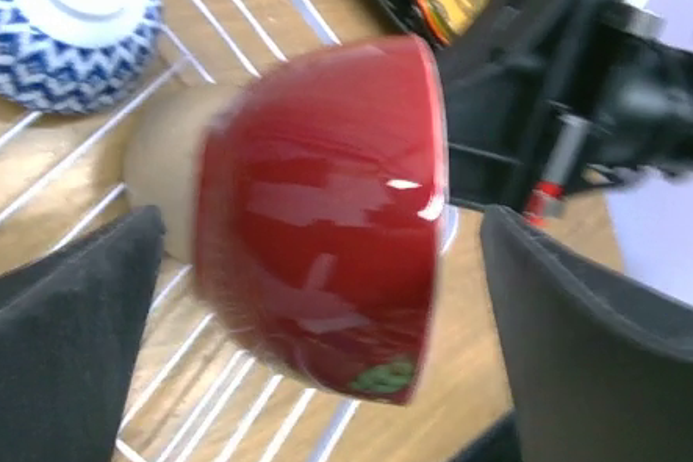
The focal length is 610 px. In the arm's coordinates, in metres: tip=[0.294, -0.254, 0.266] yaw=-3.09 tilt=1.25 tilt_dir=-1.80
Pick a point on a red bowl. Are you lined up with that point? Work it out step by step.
Red bowl: pixel (323, 199)
Where the gripper would land if lowered straight down: (320, 222)
Error right in the picture: about -0.005 m
Error up in the picture: about 0.004 m
Picture right, in the arm's axes = (cos(yaw), sin(yaw)) = (cos(-3.09), sin(-3.09)) = (-0.999, -0.052)
Picture up, in the arm's axes = (-sin(yaw), cos(yaw)) = (0.052, -0.999)
Move = error right * picture right + error up * picture up = -0.005 * (-0.999, -0.052) + 0.004 * (0.052, -0.999) = (0.005, -0.004) m
Target = tip + move = (0.294, -0.254) + (0.005, -0.004) = (0.299, -0.258) m
Distance to move = sqrt(0.005^2 + (-0.004)^2) = 0.006 m
Lined up (within 0.02 m)? 0.006 < 0.02, so yes
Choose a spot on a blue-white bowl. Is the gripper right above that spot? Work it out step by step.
Blue-white bowl: pixel (41, 8)
Where the gripper would land if lowered straight down: (320, 222)
Error right in the picture: about -0.033 m
Error up in the picture: about 0.121 m
Picture right, in the arm's axes = (cos(yaw), sin(yaw)) = (cos(-3.09), sin(-3.09)) = (-0.999, -0.052)
Picture up, in the arm's axes = (-sin(yaw), cos(yaw)) = (0.052, -0.999)
Move = error right * picture right + error up * picture up = -0.033 * (-0.999, -0.052) + 0.121 * (0.052, -0.999) = (0.039, -0.119) m
Target = tip + move = (0.294, -0.254) + (0.039, -0.119) = (0.333, -0.373) m
Distance to move = sqrt(0.039^2 + (-0.119)^2) = 0.125 m
Lined up (within 0.02 m)? 0.125 >= 0.02, so no
